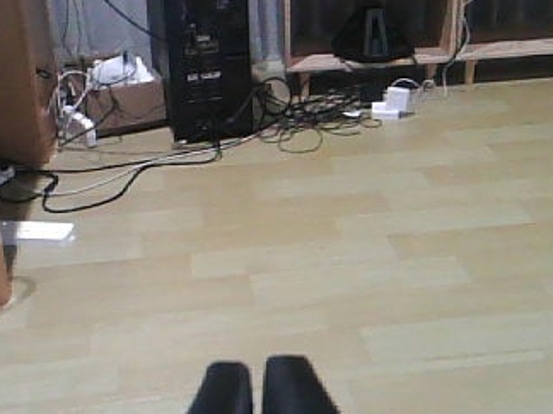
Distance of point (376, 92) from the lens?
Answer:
272.0 centimetres.
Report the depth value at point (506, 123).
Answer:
249.2 centimetres.
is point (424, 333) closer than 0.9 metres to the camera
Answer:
No.
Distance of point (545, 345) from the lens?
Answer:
153.9 centimetres.
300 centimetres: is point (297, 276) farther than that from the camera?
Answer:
No.
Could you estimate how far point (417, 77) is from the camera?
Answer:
276.2 centimetres.
